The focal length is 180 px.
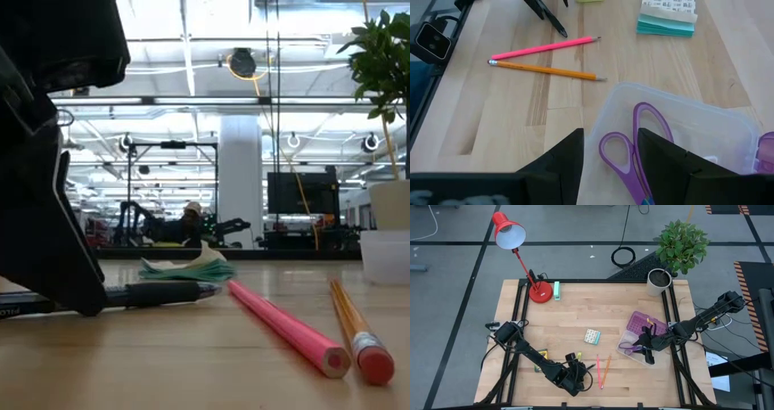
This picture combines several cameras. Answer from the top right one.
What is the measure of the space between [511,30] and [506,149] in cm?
20.8

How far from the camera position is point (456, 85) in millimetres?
281

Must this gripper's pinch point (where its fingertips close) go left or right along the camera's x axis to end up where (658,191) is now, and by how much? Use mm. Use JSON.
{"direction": "right", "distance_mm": 18}

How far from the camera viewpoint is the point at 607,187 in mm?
185

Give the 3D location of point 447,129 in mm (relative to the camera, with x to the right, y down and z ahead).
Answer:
(-200, 35, 249)

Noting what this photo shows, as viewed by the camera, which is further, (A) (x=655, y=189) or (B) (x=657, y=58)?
(B) (x=657, y=58)

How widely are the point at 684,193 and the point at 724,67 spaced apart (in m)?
0.223

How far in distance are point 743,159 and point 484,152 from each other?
287 mm

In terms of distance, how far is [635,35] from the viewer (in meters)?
0.269

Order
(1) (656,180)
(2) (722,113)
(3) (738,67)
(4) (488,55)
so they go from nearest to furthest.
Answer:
1. (1) (656,180)
2. (2) (722,113)
3. (3) (738,67)
4. (4) (488,55)

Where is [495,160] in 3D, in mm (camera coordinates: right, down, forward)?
(-118, 69, 219)

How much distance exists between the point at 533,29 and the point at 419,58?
0.659ft

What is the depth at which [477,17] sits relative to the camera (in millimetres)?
349

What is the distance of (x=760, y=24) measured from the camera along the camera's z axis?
24.4cm

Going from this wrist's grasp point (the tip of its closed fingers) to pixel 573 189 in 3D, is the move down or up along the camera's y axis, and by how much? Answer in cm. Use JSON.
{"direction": "down", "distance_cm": 1.8}

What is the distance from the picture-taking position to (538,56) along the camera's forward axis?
0.280m

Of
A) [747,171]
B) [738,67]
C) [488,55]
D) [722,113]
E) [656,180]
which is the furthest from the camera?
[488,55]

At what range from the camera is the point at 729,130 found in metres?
0.193

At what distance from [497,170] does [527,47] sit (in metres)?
0.185

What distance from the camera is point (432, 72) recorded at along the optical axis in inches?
11.73

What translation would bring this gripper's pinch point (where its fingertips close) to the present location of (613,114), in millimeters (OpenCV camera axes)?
(14, -5, 112)

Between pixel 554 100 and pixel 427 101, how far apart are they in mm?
202

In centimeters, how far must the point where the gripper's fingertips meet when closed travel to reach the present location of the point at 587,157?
10.5

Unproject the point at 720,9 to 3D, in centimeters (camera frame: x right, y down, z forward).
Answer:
(18.6, -13.8, 26.6)

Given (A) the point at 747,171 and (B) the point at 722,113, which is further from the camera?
(B) the point at 722,113

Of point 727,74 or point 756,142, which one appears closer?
point 756,142

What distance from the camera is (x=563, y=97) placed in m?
0.242
